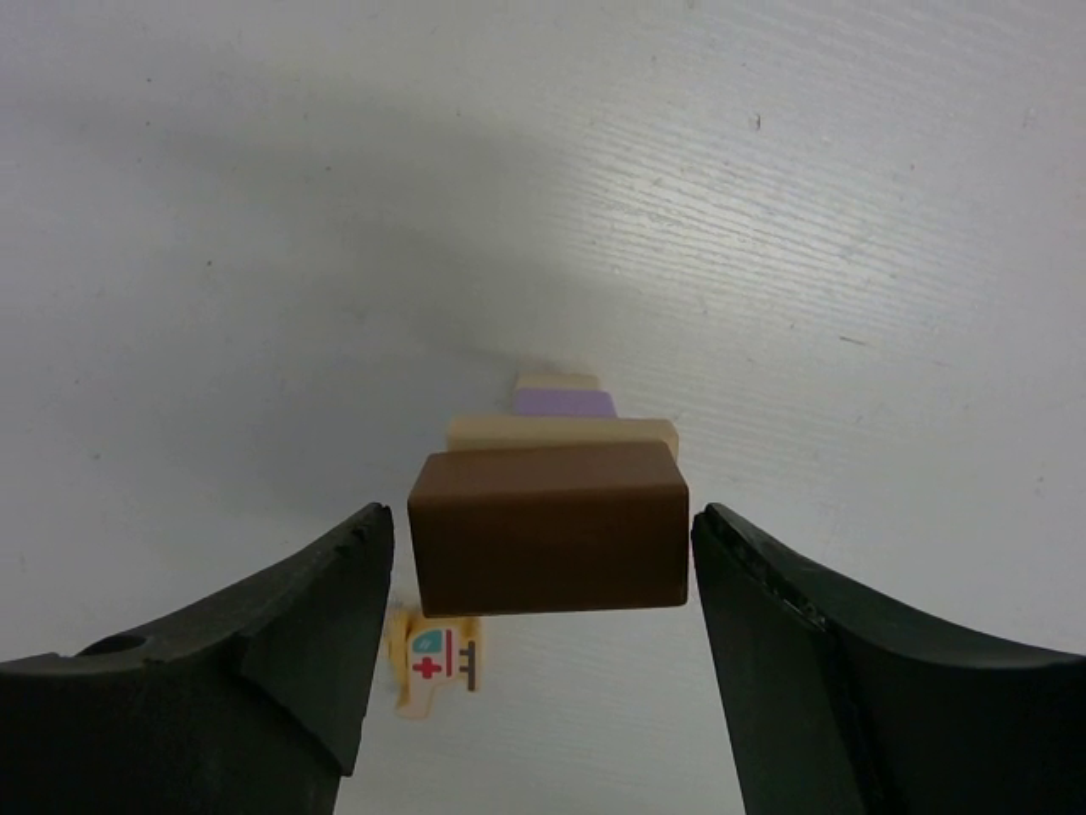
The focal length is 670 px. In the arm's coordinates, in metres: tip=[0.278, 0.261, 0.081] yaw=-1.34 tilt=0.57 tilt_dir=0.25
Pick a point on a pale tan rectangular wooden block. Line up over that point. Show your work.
Pale tan rectangular wooden block: pixel (469, 432)
Spot straight below the gripper: (542, 516)
Offset right in the picture ≈ -0.018 m
Offset up in the picture ≈ 0.014 m
Picture right, in the arm's axes = (cos(yaw), sin(yaw)) = (cos(-1.34), sin(-1.34)) = (0.229, -0.973)
Picture up, in the arm's axes = (-sin(yaw), cos(yaw)) = (0.973, 0.229)
Move = offset right × picture right + offset up × picture up = -0.018 × (0.229, -0.973) + 0.014 × (0.973, 0.229) = (0.010, 0.021) m
Goal = tip + move = (0.278, 0.261) + (0.010, 0.021) = (0.288, 0.282) m
Distance to move = √(0.010² + 0.021²) = 0.023 m
Lined up already (within 0.02 m)? 0.023 ≥ 0.02, so no
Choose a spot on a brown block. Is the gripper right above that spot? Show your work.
Brown block: pixel (533, 530)
Spot straight below the gripper: (542, 516)
Offset right in the picture ≈ -0.002 m
Offset up in the picture ≈ 0.001 m
Picture right, in the arm's axes = (cos(yaw), sin(yaw)) = (cos(-1.34), sin(-1.34)) = (0.229, -0.973)
Picture up, in the arm's axes = (-sin(yaw), cos(yaw)) = (0.973, 0.229)
Move = offset right × picture right + offset up × picture up = -0.002 × (0.229, -0.973) + 0.001 × (0.973, 0.229) = (0.001, 0.002) m
Goal = tip + move = (0.278, 0.261) + (0.001, 0.002) = (0.279, 0.263) m
Distance to move = √(0.001² + 0.002²) = 0.002 m
Lined up (within 0.02 m)? 0.002 < 0.02, so yes
